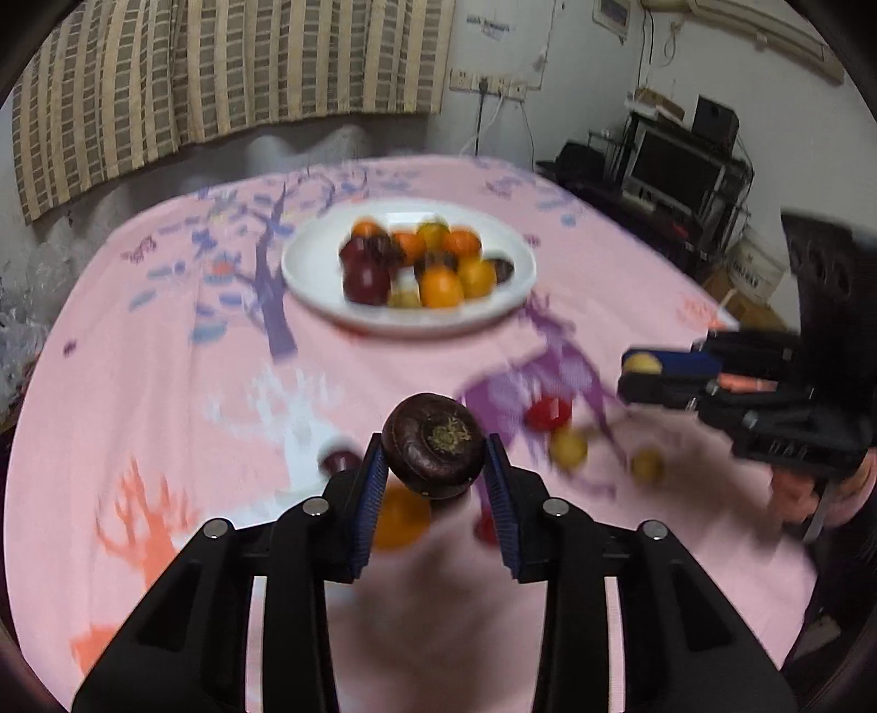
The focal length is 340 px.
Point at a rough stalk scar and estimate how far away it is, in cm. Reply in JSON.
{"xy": [452, 439], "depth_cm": 10.7}
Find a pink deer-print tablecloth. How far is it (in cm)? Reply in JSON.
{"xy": [165, 384], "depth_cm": 20.6}
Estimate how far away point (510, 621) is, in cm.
13.5
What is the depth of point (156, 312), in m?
0.258
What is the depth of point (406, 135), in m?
0.961
